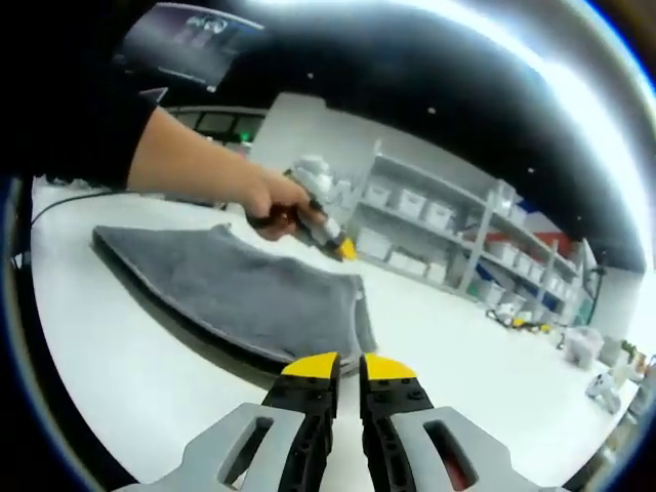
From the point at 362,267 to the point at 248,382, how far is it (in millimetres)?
827

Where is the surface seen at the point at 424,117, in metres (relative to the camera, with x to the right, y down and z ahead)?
(1.067, -1.780, 2.247)

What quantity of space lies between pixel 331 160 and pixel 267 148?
2.975ft

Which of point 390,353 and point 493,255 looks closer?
point 390,353

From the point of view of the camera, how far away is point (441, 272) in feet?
8.118

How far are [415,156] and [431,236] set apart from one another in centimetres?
115.7

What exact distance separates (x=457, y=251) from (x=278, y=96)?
3.436m

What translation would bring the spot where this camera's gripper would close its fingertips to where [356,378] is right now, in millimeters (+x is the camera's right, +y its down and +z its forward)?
(0, 43, 26)

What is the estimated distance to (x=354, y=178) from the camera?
9.106 feet

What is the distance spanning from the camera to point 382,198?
2.326 metres

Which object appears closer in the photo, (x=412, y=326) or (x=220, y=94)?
(x=412, y=326)

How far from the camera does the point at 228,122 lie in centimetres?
314.8

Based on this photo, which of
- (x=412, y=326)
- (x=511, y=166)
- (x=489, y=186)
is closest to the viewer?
(x=412, y=326)

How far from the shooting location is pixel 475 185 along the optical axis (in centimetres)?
273.0

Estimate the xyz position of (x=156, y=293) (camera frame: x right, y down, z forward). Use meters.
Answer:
(-0.158, 0.033, 0.133)

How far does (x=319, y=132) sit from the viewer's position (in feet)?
8.808

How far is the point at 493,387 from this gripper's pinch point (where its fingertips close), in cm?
20.8

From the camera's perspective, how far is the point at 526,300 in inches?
91.63

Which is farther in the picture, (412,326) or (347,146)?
(347,146)

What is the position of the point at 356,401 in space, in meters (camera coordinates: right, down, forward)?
(0.010, 0.102, 0.127)

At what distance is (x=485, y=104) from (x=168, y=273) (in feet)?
8.824

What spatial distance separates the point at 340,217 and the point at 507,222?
2.231 m

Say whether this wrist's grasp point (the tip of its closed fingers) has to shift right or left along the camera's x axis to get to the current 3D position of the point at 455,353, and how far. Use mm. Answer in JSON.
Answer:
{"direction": "right", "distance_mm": 158}

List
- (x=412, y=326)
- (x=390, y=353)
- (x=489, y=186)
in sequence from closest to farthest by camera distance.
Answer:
(x=390, y=353)
(x=412, y=326)
(x=489, y=186)

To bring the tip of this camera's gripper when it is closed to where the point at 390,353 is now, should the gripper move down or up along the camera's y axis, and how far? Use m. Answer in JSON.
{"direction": "down", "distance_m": 0.053}

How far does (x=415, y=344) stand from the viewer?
26.4 cm

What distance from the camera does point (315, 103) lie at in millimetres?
2540
